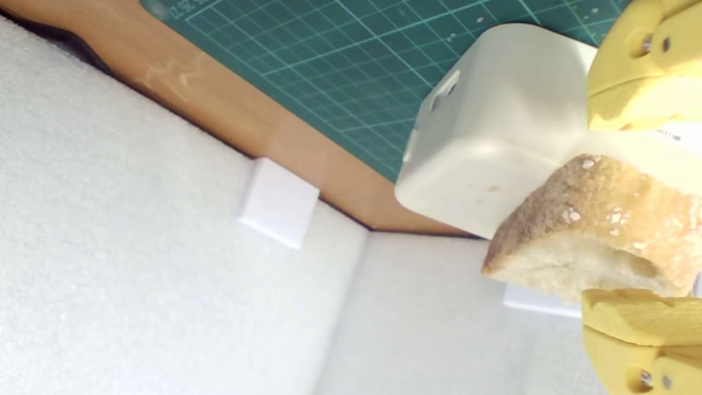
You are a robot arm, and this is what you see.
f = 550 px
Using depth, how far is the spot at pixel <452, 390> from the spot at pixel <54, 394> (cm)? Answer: 33.5 centimeters
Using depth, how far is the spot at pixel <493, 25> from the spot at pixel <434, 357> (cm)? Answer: 35.5 centimeters
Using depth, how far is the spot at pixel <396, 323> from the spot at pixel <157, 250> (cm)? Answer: 25.1 centimeters
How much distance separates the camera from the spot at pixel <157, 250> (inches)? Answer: 18.4 inches
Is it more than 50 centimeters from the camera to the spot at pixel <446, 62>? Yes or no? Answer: no
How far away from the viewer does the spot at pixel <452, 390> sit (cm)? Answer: 50.4 centimeters
